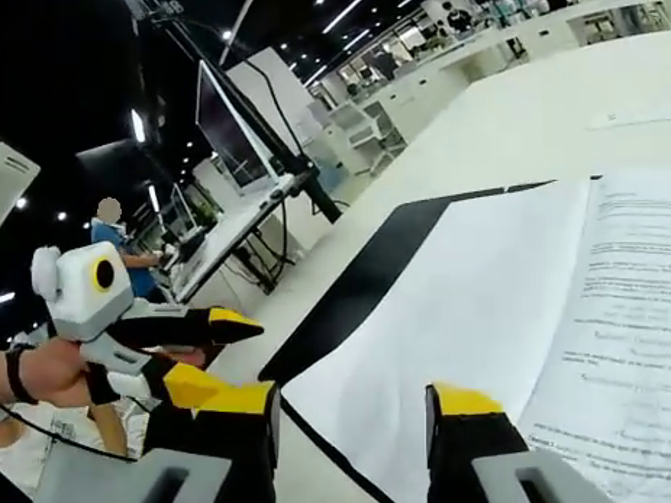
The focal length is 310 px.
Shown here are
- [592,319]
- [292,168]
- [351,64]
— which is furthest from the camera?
[351,64]

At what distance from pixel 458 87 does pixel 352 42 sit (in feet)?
11.06

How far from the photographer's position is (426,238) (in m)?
0.34

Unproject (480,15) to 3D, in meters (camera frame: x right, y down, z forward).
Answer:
(2.360, -3.966, 3.539)

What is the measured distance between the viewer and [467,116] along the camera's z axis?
0.60 metres

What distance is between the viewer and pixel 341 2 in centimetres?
394.9

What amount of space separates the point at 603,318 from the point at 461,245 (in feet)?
0.55

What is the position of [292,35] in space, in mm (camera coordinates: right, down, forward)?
(-779, -3707, 4280)

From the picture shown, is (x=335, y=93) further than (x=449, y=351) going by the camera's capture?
Yes

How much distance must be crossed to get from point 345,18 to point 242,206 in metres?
5.55

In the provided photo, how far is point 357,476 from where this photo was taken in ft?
0.54

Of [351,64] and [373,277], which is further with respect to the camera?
[351,64]

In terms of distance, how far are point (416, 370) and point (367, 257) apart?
212mm

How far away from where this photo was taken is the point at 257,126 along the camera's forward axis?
573 mm

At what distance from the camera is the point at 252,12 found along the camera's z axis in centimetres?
312.2

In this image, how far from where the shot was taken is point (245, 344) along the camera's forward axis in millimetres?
437

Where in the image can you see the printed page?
(670, 322)

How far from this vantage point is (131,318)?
0.22m

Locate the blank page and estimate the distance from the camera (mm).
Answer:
[451,322], 216 mm
